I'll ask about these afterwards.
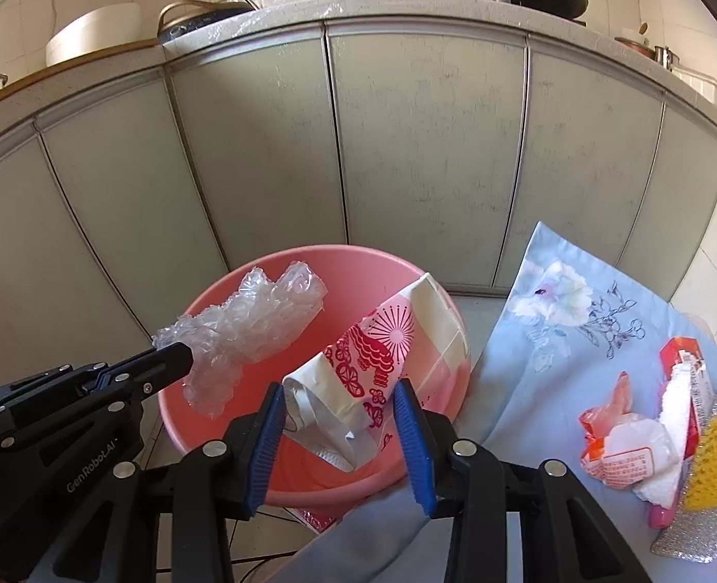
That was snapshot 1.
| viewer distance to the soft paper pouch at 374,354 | 12.1 centimetres |
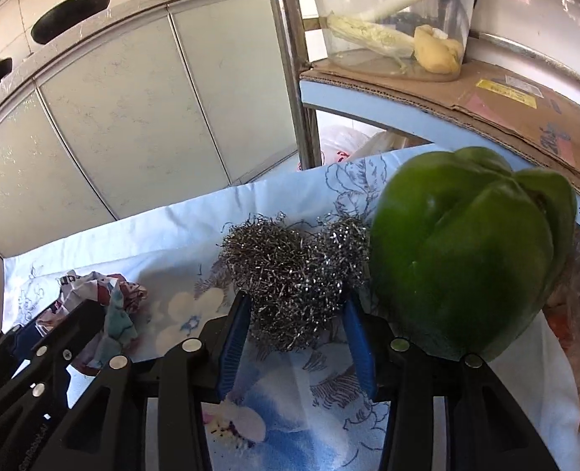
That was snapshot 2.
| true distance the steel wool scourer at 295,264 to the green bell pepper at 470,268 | 7.0 centimetres |
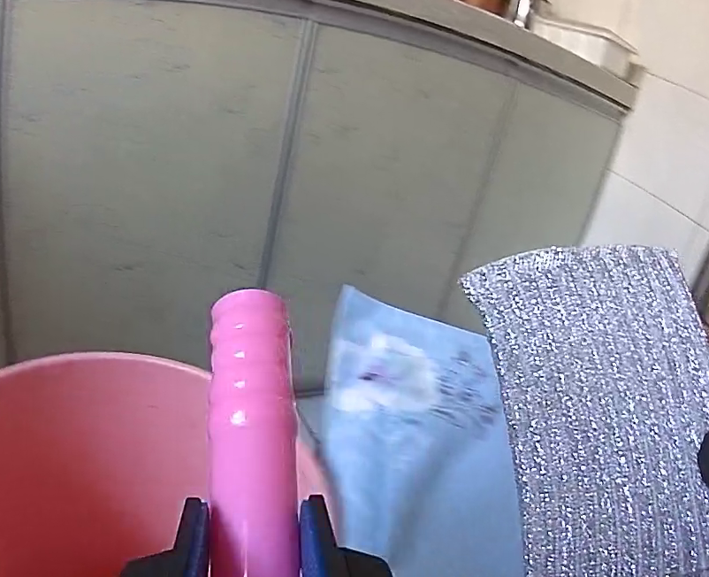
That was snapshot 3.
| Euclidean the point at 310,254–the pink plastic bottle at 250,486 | 77.8 centimetres |
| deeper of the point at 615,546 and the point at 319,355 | the point at 319,355 |
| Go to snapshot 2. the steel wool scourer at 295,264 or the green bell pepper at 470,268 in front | the green bell pepper |
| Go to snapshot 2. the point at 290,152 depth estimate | 104.0 centimetres |
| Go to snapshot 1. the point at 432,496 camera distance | 6.2 centimetres |
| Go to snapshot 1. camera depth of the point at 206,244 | 79.1 centimetres |
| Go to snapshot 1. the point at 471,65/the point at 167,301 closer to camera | the point at 471,65 |
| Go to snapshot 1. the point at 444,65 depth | 48.0 centimetres |
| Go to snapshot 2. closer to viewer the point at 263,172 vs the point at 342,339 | the point at 342,339 |
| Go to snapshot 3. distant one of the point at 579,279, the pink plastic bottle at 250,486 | the point at 579,279 |
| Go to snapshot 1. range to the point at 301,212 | 76.0 centimetres |
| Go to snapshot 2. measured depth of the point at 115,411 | 4.5 centimetres |
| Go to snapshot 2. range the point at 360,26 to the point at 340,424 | 41.2 centimetres |
